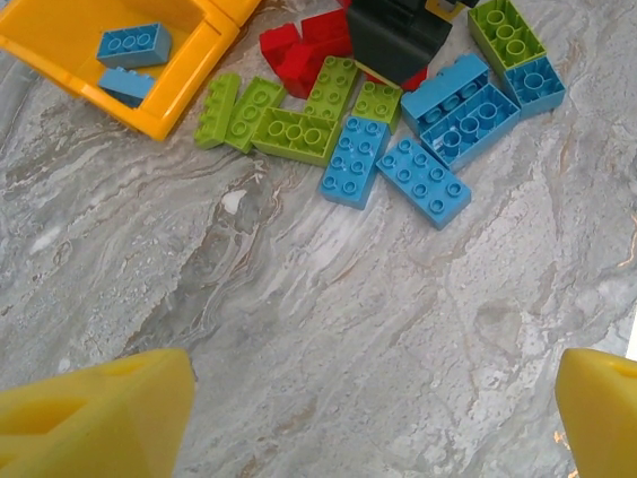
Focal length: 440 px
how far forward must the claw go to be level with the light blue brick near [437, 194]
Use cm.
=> 20.4 centimetres
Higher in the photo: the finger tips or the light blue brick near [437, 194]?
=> the light blue brick near [437, 194]
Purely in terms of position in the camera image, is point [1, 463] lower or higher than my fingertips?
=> lower
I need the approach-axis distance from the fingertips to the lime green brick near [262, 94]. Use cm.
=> 30.9 centimetres
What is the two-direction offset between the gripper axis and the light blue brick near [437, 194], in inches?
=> 1.7 inches right, 1.9 inches down
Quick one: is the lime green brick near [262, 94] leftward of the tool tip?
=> yes
